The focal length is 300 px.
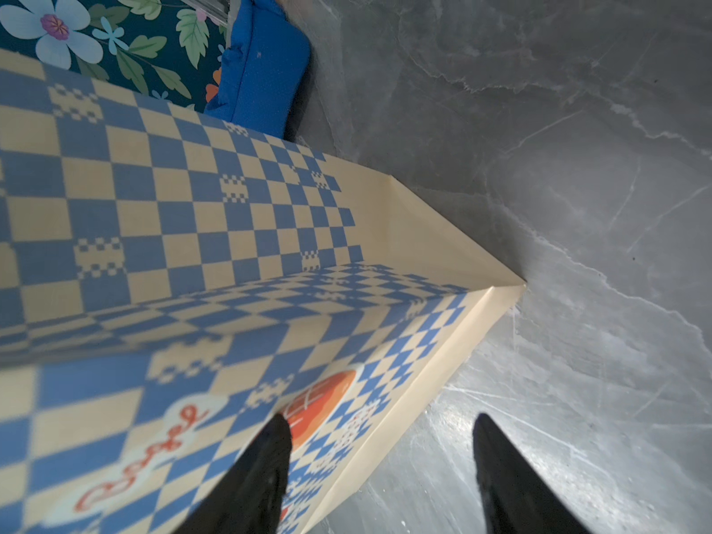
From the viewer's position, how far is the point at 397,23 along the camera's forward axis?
0.277m

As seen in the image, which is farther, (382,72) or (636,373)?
(382,72)

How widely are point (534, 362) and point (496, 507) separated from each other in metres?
0.165

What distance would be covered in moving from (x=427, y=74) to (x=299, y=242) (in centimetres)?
20.2

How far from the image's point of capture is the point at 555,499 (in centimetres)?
6.1

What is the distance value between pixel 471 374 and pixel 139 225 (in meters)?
0.235

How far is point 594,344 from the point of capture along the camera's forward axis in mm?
187

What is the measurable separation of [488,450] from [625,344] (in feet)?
0.551

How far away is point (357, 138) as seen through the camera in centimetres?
31.1

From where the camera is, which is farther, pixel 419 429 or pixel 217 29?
pixel 217 29

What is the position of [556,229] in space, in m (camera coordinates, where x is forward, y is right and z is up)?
(0.198, 0.140, 0.024)

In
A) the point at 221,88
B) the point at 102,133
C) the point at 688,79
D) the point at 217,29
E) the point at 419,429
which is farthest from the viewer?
the point at 217,29

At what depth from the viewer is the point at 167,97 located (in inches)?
19.72

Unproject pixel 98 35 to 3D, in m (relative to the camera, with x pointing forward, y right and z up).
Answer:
(0.433, -0.355, 0.300)

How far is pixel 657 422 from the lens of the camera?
0.169 meters

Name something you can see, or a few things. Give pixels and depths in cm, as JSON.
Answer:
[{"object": "bag", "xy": [162, 231], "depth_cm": 11.0}]

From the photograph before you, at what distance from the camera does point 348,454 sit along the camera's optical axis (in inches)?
7.81

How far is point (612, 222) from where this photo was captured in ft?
0.586
